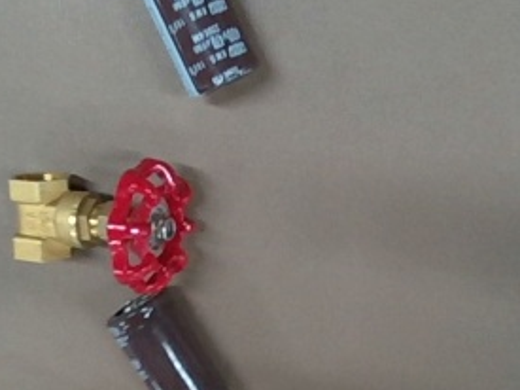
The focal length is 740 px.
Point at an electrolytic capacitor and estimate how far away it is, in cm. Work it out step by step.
Position in the image: (173, 368)
Edge pixels: (144, 379), (206, 348)
Size in pixels = √((206 − 144)² + (379 − 348)²) = 69 px
Real size ≈ 3.1 cm
Depth = focal length × real size / size in pixels = 740 × 3.1 / 69 = 33.2 cm
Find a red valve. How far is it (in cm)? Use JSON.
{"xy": [133, 222], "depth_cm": 27.1}
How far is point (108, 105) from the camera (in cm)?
30.3
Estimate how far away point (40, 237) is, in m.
0.299
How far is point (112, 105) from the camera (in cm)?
30.3
